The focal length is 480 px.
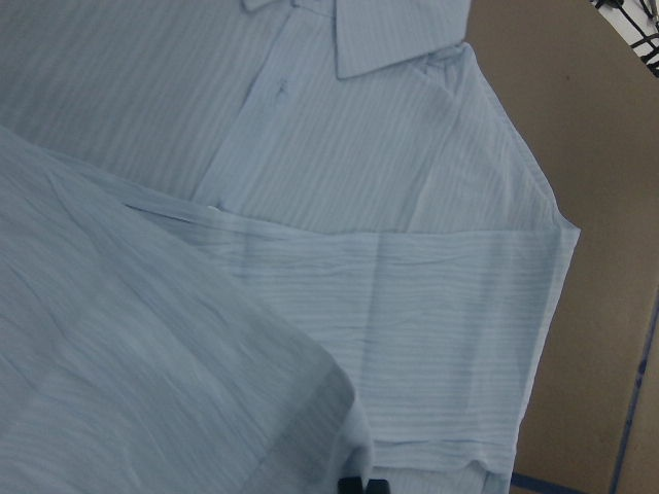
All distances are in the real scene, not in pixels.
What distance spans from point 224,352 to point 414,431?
0.160m

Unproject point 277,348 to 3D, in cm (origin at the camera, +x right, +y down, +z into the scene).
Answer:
(-2.3, 4.4, 21.2)

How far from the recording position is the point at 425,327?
1.050 ft

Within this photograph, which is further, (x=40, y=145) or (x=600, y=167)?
(x=600, y=167)

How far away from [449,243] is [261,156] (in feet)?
0.482

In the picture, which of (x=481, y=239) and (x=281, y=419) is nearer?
(x=281, y=419)

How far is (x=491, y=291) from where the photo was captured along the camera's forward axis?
351 mm

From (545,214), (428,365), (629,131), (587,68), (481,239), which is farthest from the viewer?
(629,131)

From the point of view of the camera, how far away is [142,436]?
20.9cm

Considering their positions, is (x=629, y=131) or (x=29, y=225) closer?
(x=29, y=225)

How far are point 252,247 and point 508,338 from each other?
0.698 feet

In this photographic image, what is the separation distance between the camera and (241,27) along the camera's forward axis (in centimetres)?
25.8

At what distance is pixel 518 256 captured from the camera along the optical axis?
1.202 feet

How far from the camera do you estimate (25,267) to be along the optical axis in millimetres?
204

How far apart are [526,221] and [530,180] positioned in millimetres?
33

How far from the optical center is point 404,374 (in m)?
0.310

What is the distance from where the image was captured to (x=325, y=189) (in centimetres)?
28.4

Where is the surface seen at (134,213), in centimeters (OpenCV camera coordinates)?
(-9.2, -1.7, 22.5)

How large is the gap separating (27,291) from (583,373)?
41.3cm

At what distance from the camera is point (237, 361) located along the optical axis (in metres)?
0.213

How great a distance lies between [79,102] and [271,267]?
0.399ft

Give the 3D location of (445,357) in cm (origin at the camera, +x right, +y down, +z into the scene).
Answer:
(7.9, 7.4, 32.9)

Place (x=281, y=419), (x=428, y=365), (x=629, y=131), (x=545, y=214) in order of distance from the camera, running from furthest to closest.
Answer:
(x=629, y=131) → (x=545, y=214) → (x=428, y=365) → (x=281, y=419)
